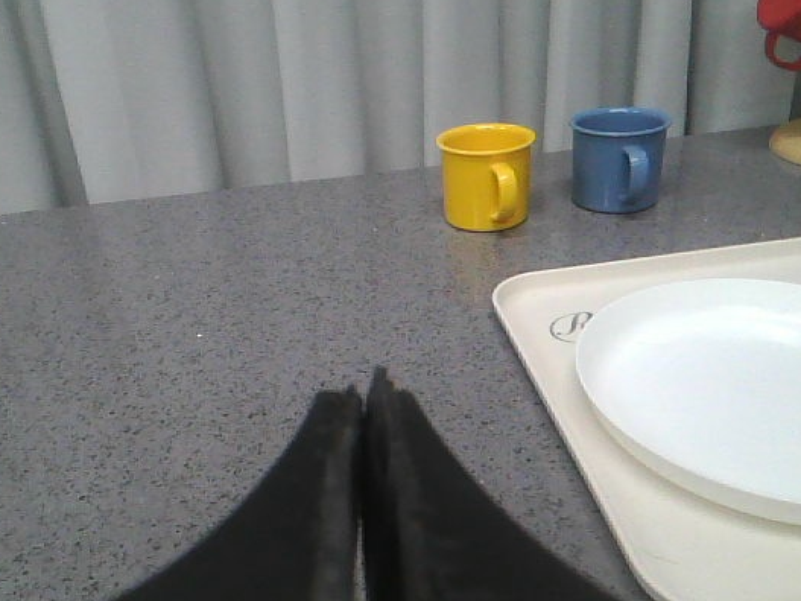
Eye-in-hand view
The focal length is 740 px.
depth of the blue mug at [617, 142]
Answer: 564 mm
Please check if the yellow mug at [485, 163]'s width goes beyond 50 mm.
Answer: Yes
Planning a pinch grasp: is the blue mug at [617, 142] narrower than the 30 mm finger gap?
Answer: No
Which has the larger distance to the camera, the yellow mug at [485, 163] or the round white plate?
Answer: The yellow mug
